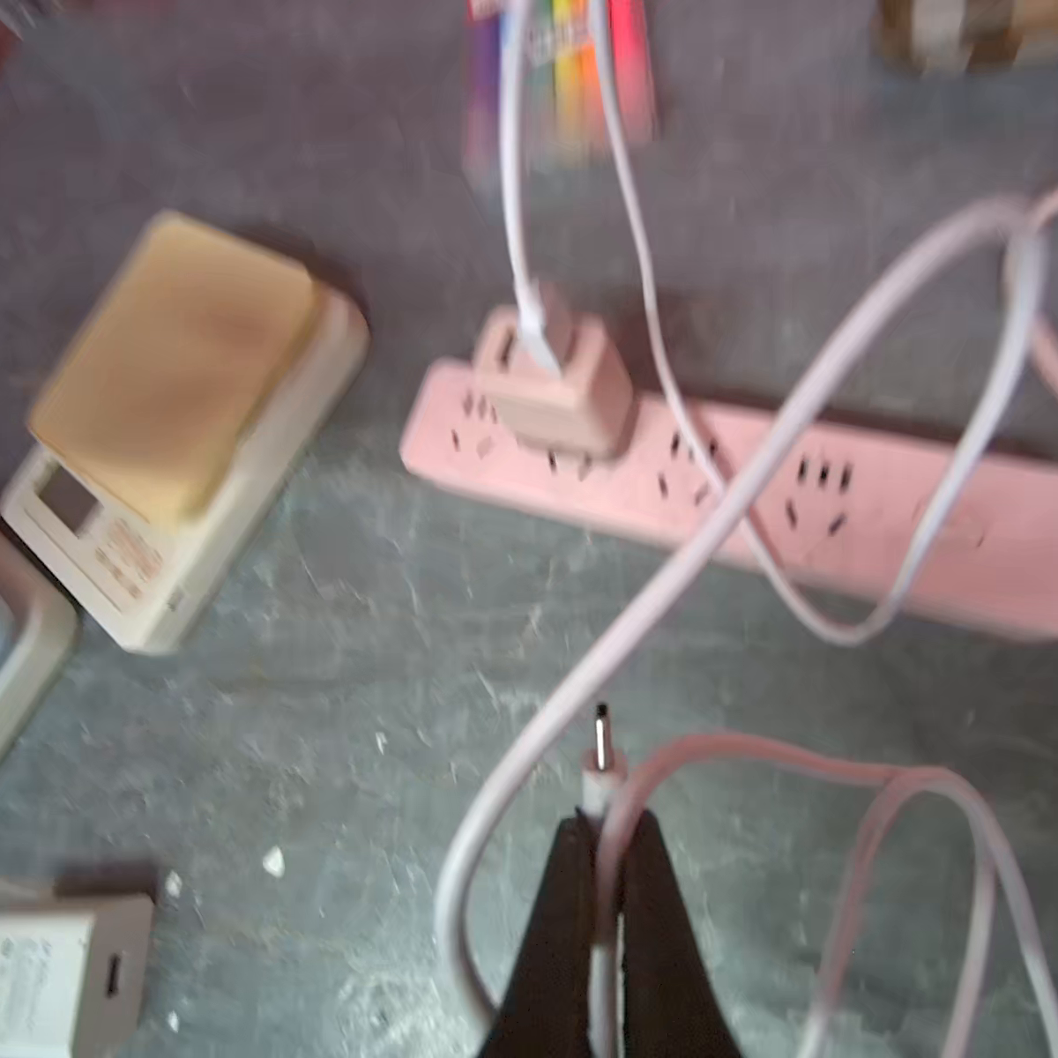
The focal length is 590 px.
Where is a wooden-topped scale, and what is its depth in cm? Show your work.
Pixel: (186, 412)
Endpoints: (66, 587), (281, 253)
Size in the image = sqrt((281 - 66)**2 + (587 - 253)**2) = 397 px
True size ~ 17.7 cm
Distance = focal length * true size / size in the image = 590 * 17.7 / 397 = 26.3 cm
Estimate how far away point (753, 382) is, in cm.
23.2
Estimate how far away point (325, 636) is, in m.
0.253
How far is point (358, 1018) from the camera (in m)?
0.206
